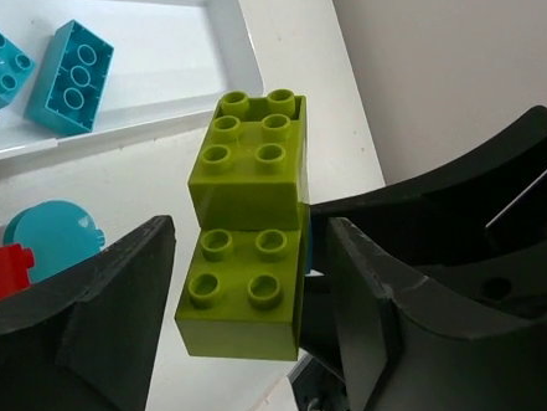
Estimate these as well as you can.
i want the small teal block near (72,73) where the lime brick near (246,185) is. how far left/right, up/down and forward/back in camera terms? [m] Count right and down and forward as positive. [0.111, 0.062, -0.147]
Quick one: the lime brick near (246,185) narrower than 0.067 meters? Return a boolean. True
